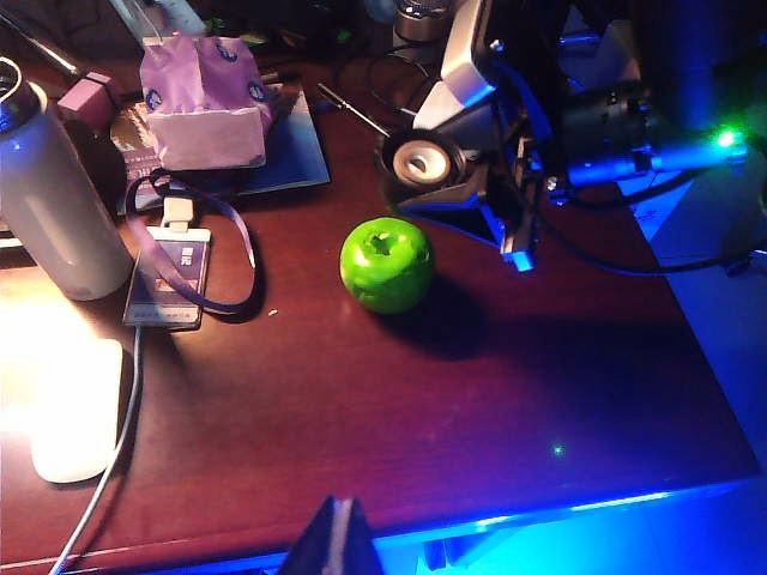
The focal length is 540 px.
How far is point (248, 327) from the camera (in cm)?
47.3
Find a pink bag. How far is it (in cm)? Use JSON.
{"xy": [205, 101], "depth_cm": 48.9}
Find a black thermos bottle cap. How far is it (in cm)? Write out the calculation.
Pixel: (418, 162)
Edges: (381, 175), (461, 151)
Size in pixels = √((461 - 381)² + (175 - 151)²) = 84 px
Physical size ≈ 6.2 cm
Depth = focal length · physical size / size in pixels = 540 · 6.2 / 84 = 39.9 cm
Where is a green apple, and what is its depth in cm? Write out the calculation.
Pixel: (386, 265)
Edges: (341, 254), (431, 276)
Size in pixels = √((431 - 341)² + (276 - 254)²) = 93 px
Physical size ≈ 7.8 cm
Depth = focal length · physical size / size in pixels = 540 · 7.8 / 93 = 45.3 cm
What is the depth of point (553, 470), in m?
0.423
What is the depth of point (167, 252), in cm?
50.2
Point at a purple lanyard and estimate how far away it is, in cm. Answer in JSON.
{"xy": [169, 282], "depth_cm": 48.0}
